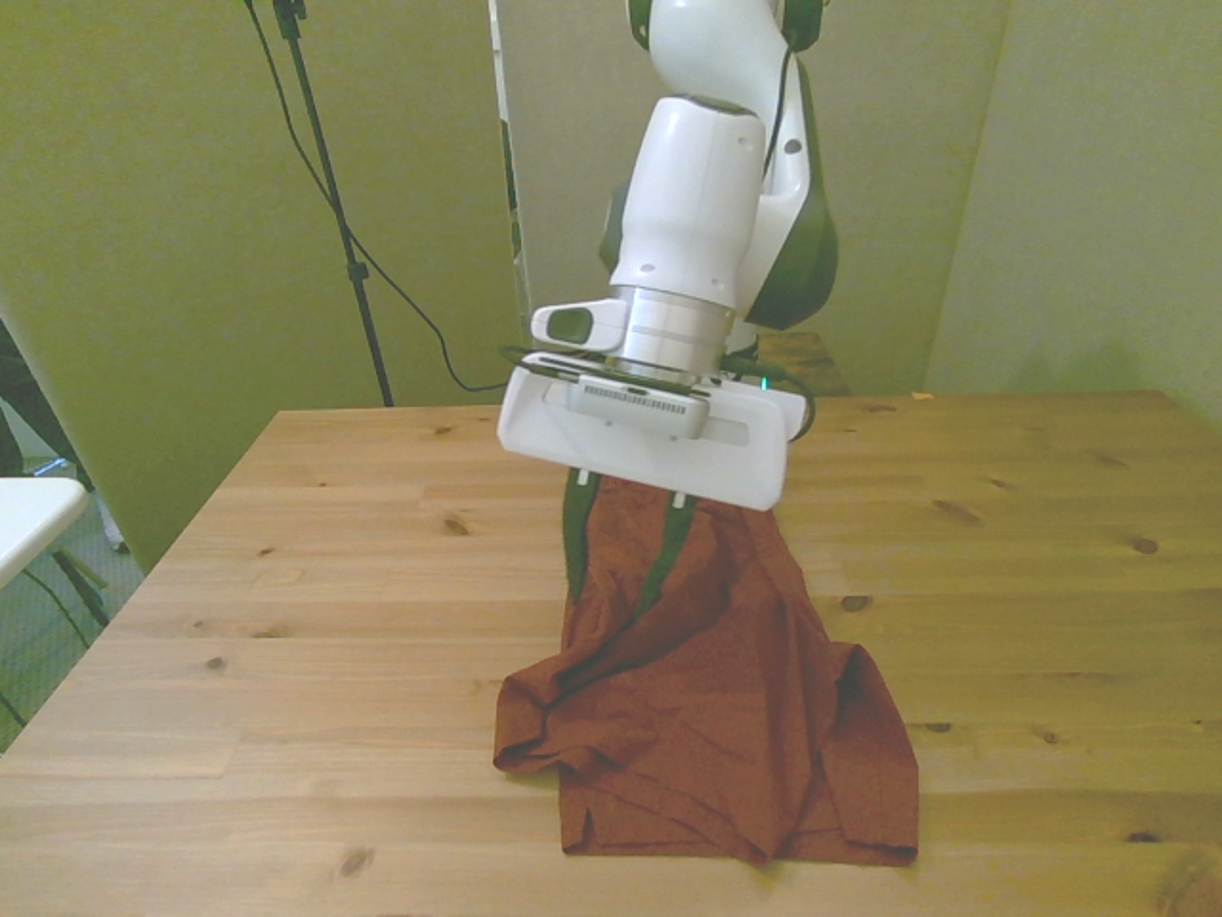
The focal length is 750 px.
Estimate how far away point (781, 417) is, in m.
0.492
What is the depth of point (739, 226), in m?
0.476
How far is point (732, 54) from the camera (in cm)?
62.3
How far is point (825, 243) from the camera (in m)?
0.551
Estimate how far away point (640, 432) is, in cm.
51.1
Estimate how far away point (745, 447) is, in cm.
49.8
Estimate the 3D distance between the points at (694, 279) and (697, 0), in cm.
30.7
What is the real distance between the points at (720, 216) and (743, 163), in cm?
3.7
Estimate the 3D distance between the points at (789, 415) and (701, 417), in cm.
5.9
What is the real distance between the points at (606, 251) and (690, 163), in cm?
10.9
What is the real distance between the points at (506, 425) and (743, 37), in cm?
38.5
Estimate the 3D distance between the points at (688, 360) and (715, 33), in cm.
32.4
